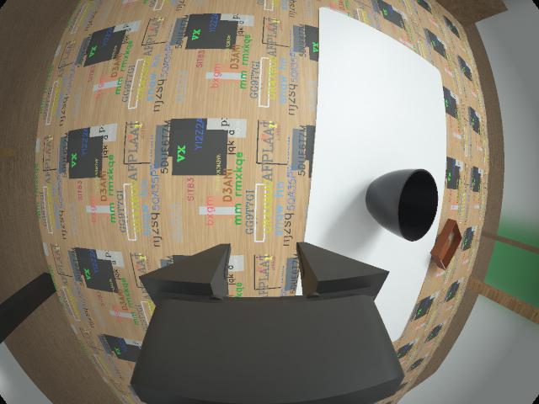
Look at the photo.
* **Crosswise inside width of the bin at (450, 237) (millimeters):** 72
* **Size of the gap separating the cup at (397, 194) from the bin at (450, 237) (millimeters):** 171
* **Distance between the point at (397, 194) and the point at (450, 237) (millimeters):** 335
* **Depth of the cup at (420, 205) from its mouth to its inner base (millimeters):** 78
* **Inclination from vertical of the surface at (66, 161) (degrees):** 90
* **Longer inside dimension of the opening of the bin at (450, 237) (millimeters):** 89
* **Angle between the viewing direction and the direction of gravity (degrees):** 14
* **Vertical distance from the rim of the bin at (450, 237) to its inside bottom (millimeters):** 23
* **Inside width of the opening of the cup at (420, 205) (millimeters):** 88
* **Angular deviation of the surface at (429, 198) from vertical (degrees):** 2
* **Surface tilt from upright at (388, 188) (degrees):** 4
